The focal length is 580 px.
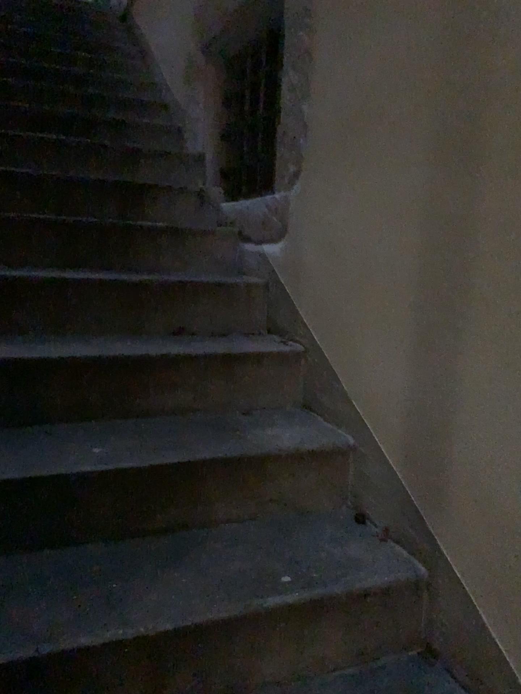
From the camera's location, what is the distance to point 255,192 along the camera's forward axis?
250 cm

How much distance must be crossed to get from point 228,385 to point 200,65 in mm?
2000

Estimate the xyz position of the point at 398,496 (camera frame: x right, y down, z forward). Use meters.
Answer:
(0.32, 0.37, 1.35)

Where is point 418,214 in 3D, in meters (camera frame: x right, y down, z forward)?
(0.34, -0.27, 1.24)

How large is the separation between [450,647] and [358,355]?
0.68m

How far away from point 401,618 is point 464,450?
40cm

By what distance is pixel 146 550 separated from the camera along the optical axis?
1.24 metres

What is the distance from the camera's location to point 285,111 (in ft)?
6.35

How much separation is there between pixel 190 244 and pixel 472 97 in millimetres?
1350

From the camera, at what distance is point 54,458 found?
4.19ft

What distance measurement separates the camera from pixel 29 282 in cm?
175

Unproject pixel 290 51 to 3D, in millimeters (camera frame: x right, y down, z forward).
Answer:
(101, -940, 1889)

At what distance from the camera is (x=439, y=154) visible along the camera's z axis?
1.16 m

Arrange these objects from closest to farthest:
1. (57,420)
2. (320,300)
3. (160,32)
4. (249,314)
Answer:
(57,420) < (320,300) < (249,314) < (160,32)

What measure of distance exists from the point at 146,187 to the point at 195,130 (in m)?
0.70

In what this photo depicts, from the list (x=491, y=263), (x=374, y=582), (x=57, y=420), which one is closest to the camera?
(x=491, y=263)

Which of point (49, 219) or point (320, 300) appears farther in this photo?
point (49, 219)

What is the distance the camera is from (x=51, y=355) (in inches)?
59.0

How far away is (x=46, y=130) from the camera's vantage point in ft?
8.89

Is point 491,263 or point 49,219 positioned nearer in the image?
point 491,263

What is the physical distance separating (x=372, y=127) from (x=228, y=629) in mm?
1143

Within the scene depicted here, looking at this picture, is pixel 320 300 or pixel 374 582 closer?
pixel 374 582

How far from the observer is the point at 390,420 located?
1369mm
